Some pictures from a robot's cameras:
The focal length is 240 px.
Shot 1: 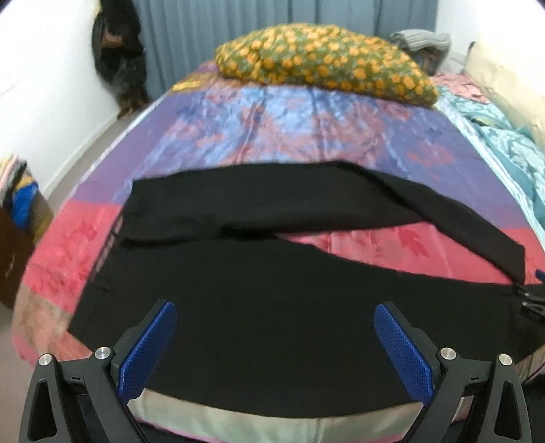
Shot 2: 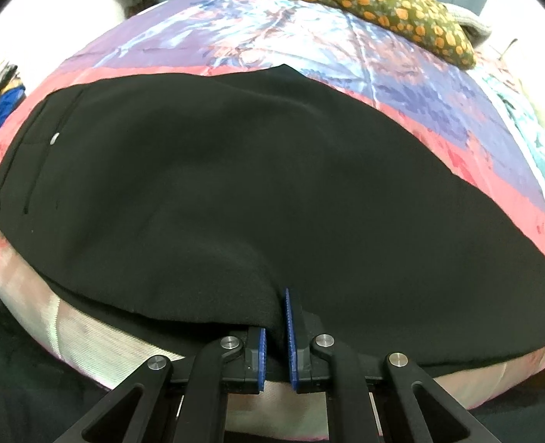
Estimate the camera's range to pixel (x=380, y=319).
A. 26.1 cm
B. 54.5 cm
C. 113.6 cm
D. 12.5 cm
D. 12.5 cm
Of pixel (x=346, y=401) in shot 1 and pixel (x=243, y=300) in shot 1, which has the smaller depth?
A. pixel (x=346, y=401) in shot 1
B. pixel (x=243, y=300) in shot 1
A. pixel (x=346, y=401) in shot 1
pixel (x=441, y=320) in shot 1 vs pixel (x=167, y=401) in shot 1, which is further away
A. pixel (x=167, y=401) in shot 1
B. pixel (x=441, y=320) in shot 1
B. pixel (x=441, y=320) in shot 1
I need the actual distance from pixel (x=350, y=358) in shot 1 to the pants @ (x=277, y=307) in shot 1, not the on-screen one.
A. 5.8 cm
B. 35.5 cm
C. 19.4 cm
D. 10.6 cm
D. 10.6 cm
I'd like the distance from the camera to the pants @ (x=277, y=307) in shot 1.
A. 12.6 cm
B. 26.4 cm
B. 26.4 cm
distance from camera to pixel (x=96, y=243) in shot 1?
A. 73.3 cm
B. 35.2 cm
B. 35.2 cm
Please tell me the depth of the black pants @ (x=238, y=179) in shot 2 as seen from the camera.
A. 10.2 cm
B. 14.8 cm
B. 14.8 cm
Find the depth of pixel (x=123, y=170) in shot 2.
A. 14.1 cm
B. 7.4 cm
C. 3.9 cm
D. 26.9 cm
A. 14.1 cm
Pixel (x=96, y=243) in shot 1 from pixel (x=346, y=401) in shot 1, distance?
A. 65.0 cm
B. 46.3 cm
B. 46.3 cm
